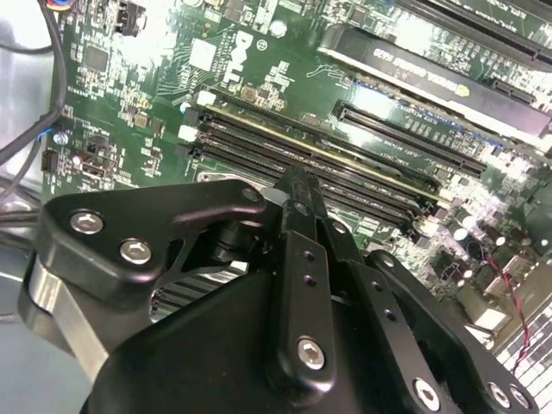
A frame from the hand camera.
camera-nearest of the spot at pixel 97,135 and the spot at pixel 60,301 = spot at pixel 60,301
distant one of the spot at pixel 203,186, the spot at pixel 503,356 = spot at pixel 503,356
deeper object, the spot at pixel 312,336 vs the spot at pixel 162,188 = spot at pixel 162,188
the spot at pixel 295,221 depth value (m) = 0.11
Euclidean the spot at pixel 295,221–the spot at pixel 312,336 (m) = 0.05
line length the spot at pixel 203,186 to the spot at pixel 503,356 (m) = 0.22
